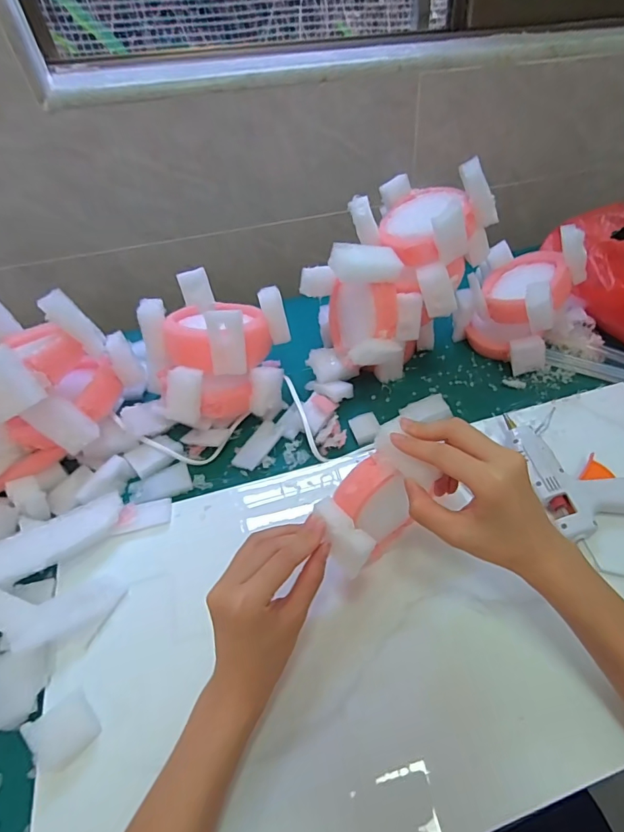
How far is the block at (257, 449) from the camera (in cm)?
47.5
